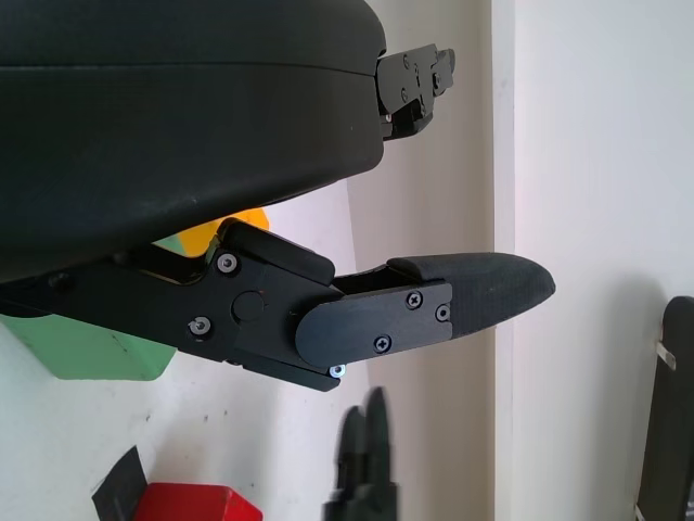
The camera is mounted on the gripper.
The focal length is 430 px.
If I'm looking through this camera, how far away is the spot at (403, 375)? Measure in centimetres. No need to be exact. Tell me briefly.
The camera is separated from the spot at (403, 375) by 66 cm.
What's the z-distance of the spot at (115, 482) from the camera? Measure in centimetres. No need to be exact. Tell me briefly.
The depth of the spot at (115, 482) is 19 cm.
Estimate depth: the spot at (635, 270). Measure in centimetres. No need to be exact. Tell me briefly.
The depth of the spot at (635, 270) is 67 cm.
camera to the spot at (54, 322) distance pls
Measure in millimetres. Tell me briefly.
The spot at (54, 322) appears at a camera distance of 151 mm.
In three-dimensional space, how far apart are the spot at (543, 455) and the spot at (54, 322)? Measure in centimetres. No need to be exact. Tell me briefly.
Straight-line distance, the spot at (543, 455) to the spot at (54, 322): 85 cm.
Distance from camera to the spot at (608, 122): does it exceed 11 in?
Yes
